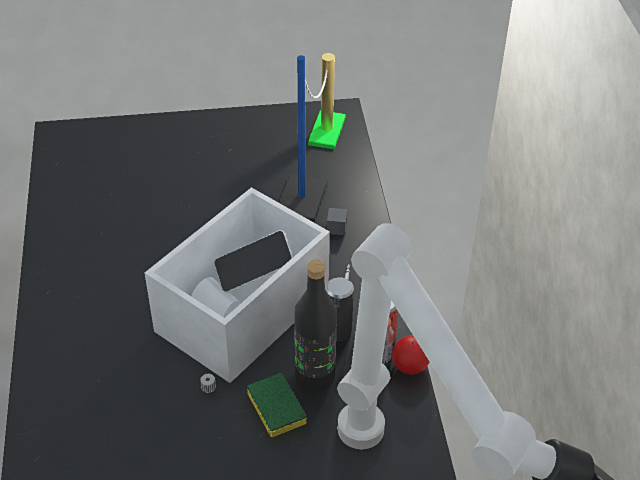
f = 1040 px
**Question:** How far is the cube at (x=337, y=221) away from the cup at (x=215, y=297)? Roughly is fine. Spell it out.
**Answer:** Thirty-four centimetres

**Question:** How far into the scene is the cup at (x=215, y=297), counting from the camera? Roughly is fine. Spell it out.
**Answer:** Two hundred two centimetres

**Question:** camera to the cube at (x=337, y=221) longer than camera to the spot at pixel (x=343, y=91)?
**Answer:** No

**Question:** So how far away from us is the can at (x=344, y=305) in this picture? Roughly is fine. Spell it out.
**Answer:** One hundred ninety-six centimetres

